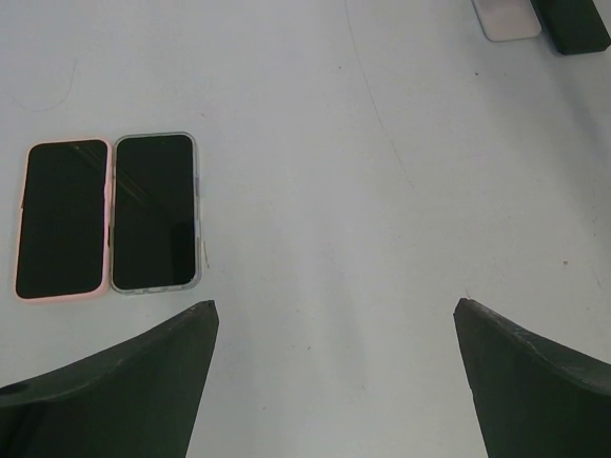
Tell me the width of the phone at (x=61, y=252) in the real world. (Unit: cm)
Approx. 7.4 cm.
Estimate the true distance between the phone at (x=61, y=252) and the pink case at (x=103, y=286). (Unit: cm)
Approx. 4.9 cm.
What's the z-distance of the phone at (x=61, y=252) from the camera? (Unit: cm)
Approx. 34.6 cm.
